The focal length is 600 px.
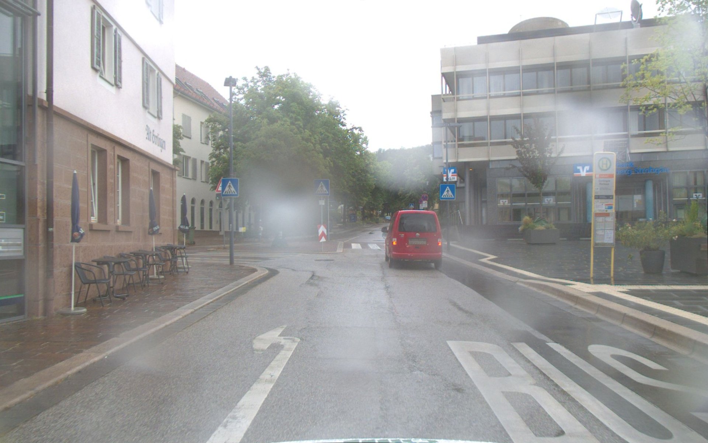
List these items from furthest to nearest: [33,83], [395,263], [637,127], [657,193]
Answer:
[637,127] → [657,193] → [395,263] → [33,83]

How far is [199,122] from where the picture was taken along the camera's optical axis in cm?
4878

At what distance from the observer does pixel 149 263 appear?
44.4 ft

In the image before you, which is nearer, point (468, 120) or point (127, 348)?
point (127, 348)

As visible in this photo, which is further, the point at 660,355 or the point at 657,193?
the point at 657,193

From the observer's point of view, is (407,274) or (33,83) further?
(407,274)

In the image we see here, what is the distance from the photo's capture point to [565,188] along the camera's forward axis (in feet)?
134

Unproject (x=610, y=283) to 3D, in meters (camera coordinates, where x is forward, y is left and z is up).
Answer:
(12.68, -5.33, -1.33)

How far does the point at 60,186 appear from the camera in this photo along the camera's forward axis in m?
10.0

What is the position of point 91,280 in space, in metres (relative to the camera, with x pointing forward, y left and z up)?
(10.55, 4.75, -1.06)

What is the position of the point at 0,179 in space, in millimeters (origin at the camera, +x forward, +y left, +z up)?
(9527, 5753, 584)

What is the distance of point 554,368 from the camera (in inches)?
251

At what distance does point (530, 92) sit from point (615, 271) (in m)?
39.0

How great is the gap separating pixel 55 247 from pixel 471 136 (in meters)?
45.5

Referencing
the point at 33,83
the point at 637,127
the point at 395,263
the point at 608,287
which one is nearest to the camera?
the point at 33,83

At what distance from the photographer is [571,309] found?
34.7 feet

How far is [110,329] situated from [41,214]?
256 cm

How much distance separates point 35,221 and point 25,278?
2.90ft

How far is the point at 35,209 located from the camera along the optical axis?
933 cm

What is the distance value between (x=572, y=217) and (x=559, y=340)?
34.6 metres

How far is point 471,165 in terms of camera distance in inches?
1991

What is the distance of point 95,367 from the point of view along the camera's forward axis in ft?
20.2

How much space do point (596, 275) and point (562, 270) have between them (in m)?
1.67
